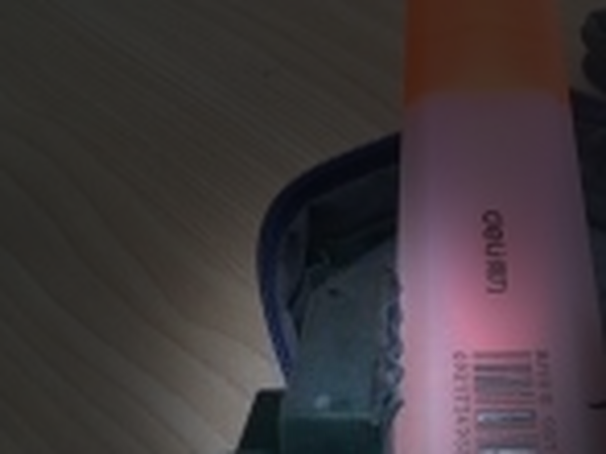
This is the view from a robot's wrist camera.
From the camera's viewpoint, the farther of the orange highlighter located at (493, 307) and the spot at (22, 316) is the spot at (22, 316).
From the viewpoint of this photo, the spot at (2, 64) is 0.362 meters away.
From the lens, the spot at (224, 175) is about 0.293 meters away.
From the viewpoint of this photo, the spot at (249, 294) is 0.254 meters away.
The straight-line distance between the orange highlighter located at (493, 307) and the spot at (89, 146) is 0.237 meters.
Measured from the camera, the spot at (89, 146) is 0.315 meters away.
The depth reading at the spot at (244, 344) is 0.241 meters.
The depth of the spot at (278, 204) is 0.213 meters.
